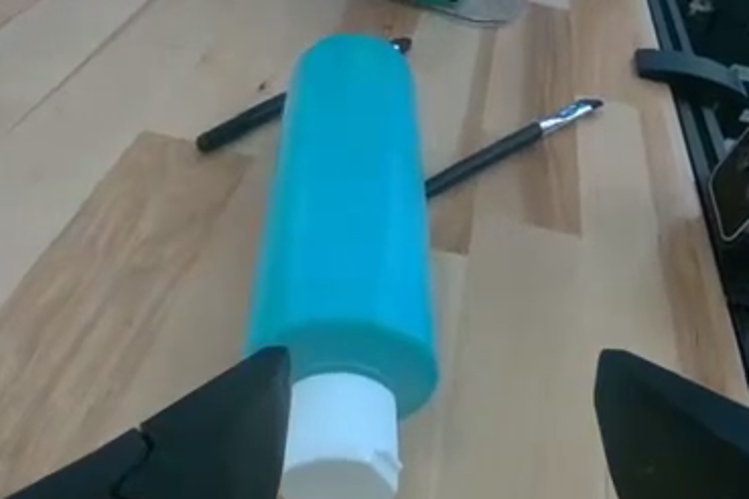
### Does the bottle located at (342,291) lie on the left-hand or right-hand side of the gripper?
left

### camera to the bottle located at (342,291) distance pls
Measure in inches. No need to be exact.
6

